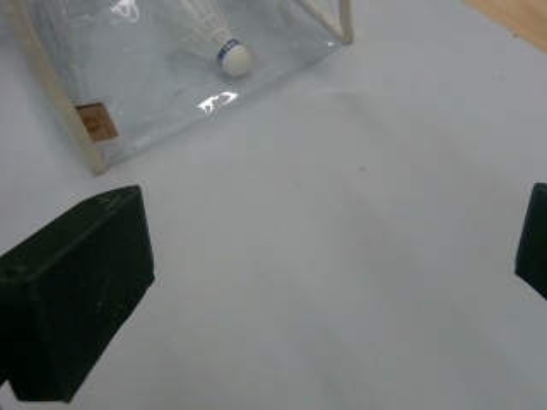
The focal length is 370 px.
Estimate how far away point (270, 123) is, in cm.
30.1
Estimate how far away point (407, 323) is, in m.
0.229
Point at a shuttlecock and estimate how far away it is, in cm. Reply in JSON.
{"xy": [209, 40], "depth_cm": 34.8}
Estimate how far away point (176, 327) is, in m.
0.232
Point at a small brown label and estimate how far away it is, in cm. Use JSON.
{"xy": [93, 122], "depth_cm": 25.2}
